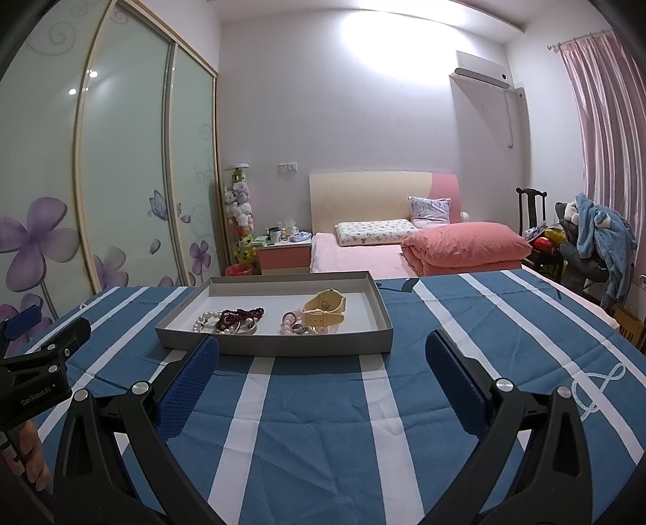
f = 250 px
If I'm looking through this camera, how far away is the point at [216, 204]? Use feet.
In this image, the depth of the point at [216, 204] is roughly 7.1 ft.

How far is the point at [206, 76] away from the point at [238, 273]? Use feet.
In the real scene, the point at [206, 76] and the point at [238, 273] are separated by 6.3 ft, point to point.

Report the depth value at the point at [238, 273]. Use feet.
Along the camera's viewing axis, the point at [238, 273] is 6.7 ft out.

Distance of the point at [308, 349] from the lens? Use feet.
Looking through the camera, the point at [308, 349] is about 0.9 ft away.

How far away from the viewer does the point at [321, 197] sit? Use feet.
From where the picture was taken, the point at [321, 197] is about 7.2 ft away.

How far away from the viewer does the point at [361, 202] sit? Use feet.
The estimated depth of the point at [361, 202] from the camera is 7.2 ft.

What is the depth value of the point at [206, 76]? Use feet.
From the look of it, the point at [206, 76] is 5.5 ft from the camera.

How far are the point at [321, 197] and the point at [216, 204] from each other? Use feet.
Measured point to point, the point at [321, 197] and the point at [216, 204] are 3.3 ft apart.

